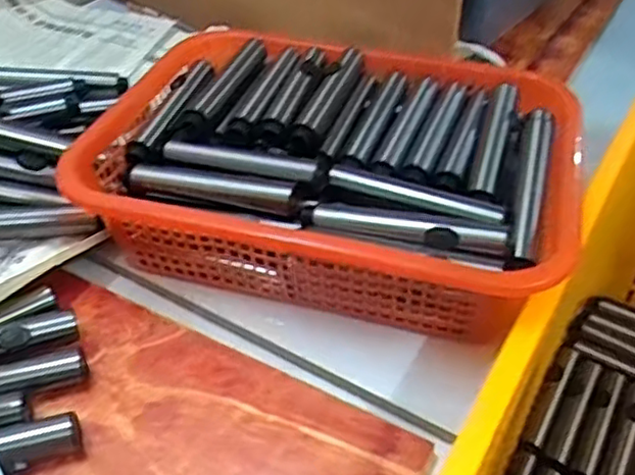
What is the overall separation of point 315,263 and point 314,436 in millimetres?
120

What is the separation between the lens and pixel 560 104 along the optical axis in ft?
2.005

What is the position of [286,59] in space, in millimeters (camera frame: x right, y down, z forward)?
(-31, -177, 675)

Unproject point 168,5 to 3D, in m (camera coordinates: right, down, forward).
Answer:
(-0.215, -0.336, 0.979)

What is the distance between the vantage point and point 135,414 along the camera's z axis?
472 mm

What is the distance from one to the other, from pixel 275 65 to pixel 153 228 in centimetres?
23.9

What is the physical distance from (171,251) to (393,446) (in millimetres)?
227

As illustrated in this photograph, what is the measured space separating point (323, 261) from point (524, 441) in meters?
0.348

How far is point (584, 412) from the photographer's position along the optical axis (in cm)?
72.4

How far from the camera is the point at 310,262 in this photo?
0.487 meters

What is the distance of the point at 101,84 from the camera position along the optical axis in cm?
74.3

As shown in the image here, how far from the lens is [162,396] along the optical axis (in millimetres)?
483

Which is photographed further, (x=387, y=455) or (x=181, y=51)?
(x=181, y=51)

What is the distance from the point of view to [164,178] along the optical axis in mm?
554

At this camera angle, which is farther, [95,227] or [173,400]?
[95,227]

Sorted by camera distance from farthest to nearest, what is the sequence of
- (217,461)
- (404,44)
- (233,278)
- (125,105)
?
(404,44) > (125,105) > (233,278) > (217,461)

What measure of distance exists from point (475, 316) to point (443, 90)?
0.264 meters

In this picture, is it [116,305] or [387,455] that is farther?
[116,305]

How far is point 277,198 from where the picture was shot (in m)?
0.519

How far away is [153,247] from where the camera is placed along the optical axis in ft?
1.776

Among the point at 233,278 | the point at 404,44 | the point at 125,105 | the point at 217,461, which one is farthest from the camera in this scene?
the point at 404,44

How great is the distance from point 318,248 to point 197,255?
0.106m

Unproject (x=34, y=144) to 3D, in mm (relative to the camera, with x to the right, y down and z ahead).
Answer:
(-245, -81, 585)
